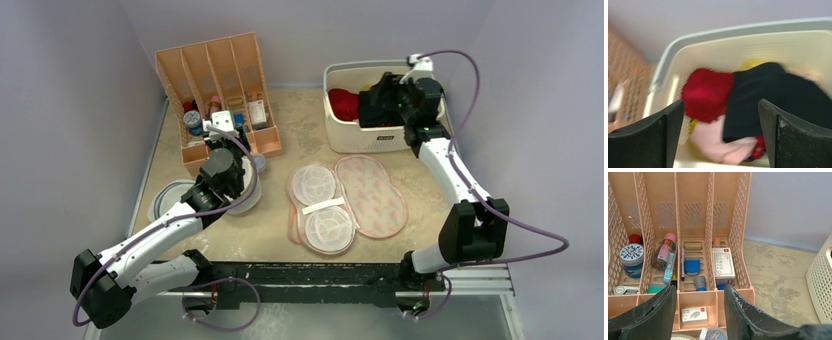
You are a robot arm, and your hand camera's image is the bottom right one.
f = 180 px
Q1. Is the tool tip left of the peach organiser near [692, 218]?
A1. Nope

Q2. how far do I still have to push forward to be even with the peach organiser near [692, 218]
Tell me briefly.
A2. 37.2 cm more.

